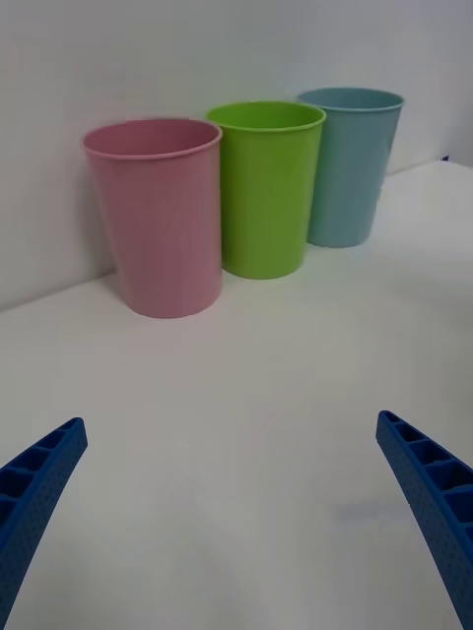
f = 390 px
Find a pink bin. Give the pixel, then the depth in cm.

(x=157, y=216), 44.0 cm

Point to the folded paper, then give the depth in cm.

not in frame

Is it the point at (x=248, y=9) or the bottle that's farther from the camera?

bottle not visible

